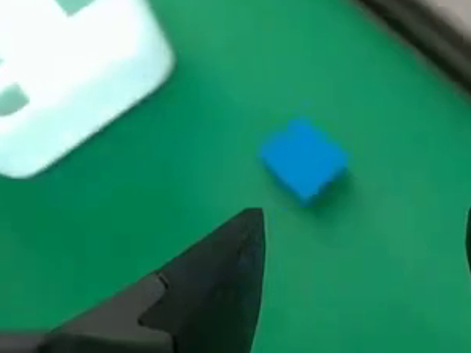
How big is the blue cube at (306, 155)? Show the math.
Real size ≈ 3.1 cm
Opposite edges: (281, 180), (326, 136)
Size in the image = √((326 - 281)² + (180 - 136)²) = 63 px
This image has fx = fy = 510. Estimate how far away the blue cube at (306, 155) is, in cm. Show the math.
Depth = focal length · real size / size in the image = 510 · 3.1 / 63 = 25.1 cm
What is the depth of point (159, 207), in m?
0.268
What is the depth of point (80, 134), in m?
0.284
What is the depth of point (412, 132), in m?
0.264
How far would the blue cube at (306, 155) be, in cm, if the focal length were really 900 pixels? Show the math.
Depth = focal length · real size / size in the image = 900 · 3.1 / 63 = 44.3 cm
